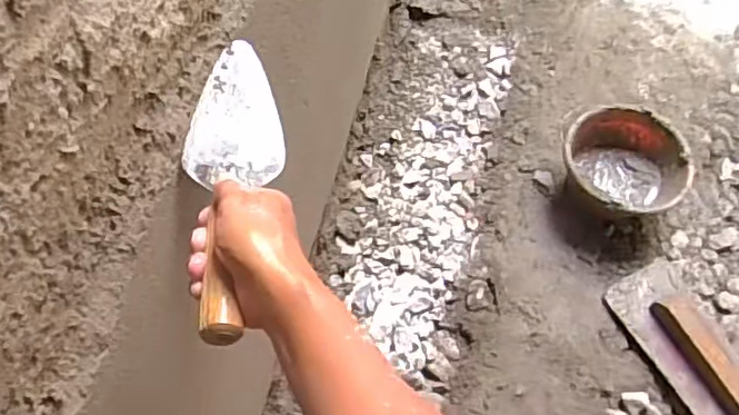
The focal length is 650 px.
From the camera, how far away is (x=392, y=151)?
1513 millimetres

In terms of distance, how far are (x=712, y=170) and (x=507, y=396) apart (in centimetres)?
71.7

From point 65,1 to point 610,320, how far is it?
1.196m

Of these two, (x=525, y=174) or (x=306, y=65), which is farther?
(x=525, y=174)

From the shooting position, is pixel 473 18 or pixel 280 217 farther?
pixel 473 18

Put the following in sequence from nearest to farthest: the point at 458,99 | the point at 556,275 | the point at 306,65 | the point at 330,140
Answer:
the point at 306,65
the point at 330,140
the point at 556,275
the point at 458,99

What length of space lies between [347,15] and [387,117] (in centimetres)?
40.8

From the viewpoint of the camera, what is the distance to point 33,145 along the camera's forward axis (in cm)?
42.9

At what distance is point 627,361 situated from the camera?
1.316 meters

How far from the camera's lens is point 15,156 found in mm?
416

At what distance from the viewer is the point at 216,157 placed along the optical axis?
0.608 meters

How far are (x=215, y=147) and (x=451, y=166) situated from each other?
946mm

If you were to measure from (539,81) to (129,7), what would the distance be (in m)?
1.245

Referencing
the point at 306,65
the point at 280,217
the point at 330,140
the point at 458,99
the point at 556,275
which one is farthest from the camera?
the point at 458,99

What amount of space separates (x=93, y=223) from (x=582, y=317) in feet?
3.502

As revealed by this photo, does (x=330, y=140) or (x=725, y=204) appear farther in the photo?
(x=725, y=204)

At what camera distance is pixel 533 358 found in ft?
4.296

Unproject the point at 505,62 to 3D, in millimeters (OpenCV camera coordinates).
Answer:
(334, -356, 1601)

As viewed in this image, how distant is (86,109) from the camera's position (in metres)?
0.478

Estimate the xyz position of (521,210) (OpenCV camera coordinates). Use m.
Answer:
(0.334, 0.007, 1.436)

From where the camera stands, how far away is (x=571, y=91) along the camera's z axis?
1.597 meters

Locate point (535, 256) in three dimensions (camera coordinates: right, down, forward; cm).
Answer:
(35.2, 10.4, 139.3)

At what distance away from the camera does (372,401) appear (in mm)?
390
